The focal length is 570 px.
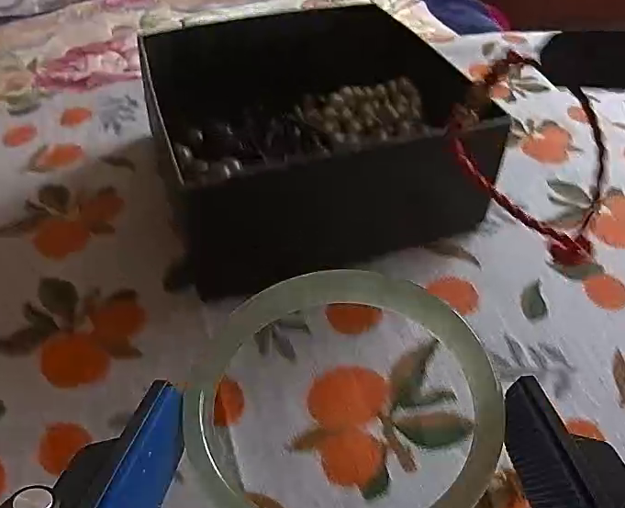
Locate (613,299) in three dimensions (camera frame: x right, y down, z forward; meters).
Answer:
(0.126, 0.019, 0.213)

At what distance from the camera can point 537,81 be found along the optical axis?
0.347 m

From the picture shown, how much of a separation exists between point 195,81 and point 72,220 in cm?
9.1

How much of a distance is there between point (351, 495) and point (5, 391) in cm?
12.5

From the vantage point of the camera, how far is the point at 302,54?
28.3 centimetres

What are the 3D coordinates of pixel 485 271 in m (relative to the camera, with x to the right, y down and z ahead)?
(0.070, 0.007, 0.223)

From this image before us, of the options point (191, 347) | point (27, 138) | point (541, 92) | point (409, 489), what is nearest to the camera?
point (409, 489)

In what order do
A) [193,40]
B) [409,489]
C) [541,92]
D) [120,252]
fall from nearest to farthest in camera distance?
[409,489] → [120,252] → [193,40] → [541,92]

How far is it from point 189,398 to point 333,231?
98mm

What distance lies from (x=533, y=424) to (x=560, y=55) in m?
0.111

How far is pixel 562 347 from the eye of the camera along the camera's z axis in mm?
196

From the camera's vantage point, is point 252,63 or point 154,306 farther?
point 252,63

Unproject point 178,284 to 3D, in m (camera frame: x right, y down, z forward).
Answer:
(-0.052, 0.012, 0.217)

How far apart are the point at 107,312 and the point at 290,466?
0.092 metres

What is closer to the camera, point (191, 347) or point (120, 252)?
point (191, 347)

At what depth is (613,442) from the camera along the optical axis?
0.167 m

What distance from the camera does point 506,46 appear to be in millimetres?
371

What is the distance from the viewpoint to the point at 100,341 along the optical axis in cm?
19.6

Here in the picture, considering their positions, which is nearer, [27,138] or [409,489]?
[409,489]

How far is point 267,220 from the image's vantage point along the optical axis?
19.1 centimetres

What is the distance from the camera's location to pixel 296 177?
0.598 ft

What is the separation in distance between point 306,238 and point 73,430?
107 mm

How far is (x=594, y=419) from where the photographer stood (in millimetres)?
174
